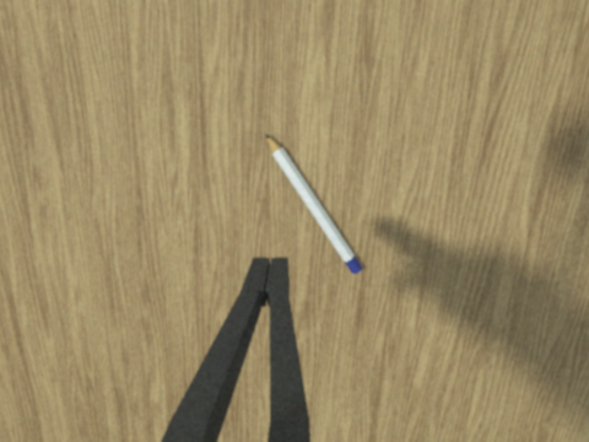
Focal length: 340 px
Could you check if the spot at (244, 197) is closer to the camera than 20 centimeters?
no

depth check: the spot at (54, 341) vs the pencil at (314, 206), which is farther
The more distant is the spot at (54, 341).

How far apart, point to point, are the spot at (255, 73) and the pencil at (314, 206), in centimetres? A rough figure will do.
Estimated: 11 centimeters.

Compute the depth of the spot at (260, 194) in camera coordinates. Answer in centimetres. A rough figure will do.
The camera is 29 centimeters from the spot at (260, 194).

